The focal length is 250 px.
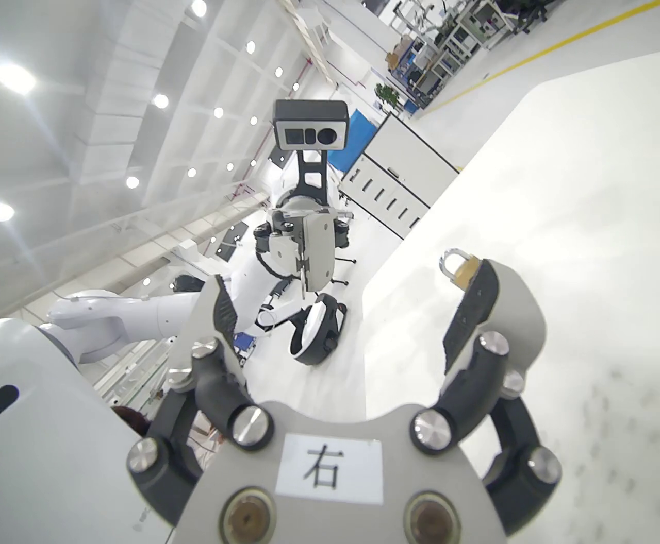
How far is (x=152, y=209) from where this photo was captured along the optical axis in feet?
14.311

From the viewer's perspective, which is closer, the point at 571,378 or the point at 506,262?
the point at 571,378

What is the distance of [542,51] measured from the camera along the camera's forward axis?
7.144 feet

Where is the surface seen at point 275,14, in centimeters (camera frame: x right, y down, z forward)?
(-102.3, -430.2, 399.5)

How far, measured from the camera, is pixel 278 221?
0.233m

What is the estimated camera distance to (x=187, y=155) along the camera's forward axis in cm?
436.7

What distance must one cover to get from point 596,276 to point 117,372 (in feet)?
18.797

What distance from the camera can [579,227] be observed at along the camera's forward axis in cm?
22.2

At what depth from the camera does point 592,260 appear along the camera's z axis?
196 millimetres

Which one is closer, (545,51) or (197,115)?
(545,51)

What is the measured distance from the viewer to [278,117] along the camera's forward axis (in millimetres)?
206

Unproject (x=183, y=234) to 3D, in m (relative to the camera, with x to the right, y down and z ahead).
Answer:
(-3.319, -0.578, 5.317)

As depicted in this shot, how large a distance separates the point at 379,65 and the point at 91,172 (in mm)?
5379

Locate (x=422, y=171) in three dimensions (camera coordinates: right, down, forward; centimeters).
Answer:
(79.2, -78.5, 217.0)

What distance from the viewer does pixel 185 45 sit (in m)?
3.043

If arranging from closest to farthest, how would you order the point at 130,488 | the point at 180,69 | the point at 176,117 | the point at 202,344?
the point at 202,344 → the point at 130,488 → the point at 180,69 → the point at 176,117

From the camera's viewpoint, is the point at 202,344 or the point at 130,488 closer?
the point at 202,344

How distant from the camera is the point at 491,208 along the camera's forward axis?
36.8cm

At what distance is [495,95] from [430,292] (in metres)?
3.407

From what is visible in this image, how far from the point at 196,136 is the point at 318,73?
3.369m

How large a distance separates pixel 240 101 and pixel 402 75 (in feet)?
11.181

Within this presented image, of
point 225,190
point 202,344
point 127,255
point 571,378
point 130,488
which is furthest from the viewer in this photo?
point 225,190

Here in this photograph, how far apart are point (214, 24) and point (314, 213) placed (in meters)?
4.730
